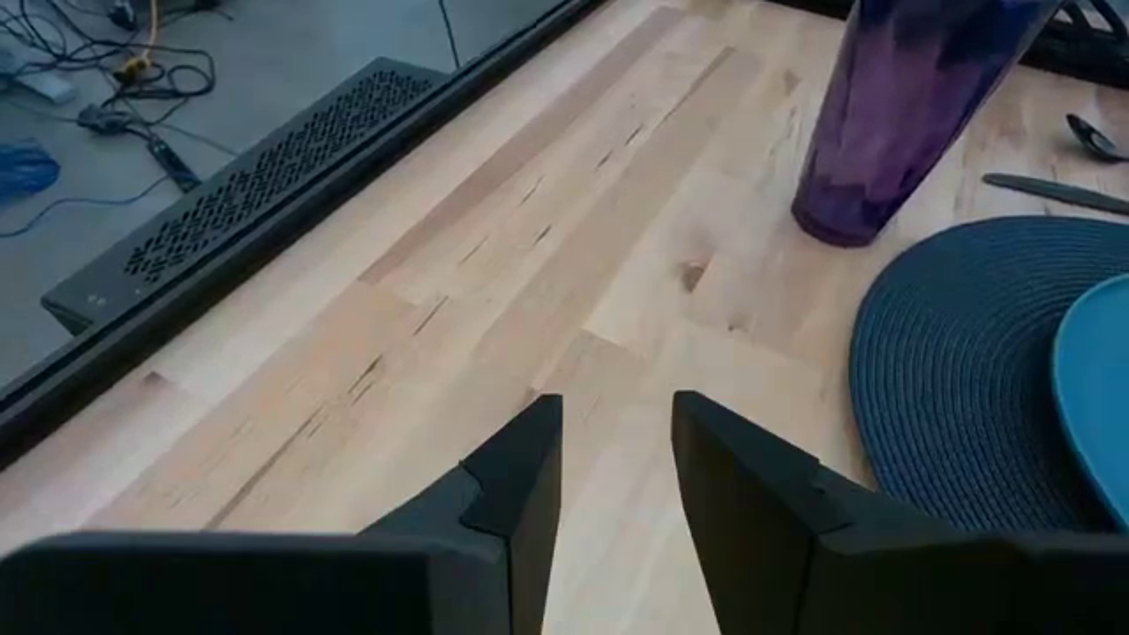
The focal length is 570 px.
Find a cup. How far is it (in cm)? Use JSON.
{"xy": [930, 52], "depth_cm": 26.6}
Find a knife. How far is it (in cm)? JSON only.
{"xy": [1052, 191], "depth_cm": 41.9}
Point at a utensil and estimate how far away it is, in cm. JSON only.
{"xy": [1099, 143], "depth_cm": 45.4}
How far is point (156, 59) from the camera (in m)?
2.124
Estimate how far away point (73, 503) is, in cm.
24.9
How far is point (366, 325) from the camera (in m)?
0.317
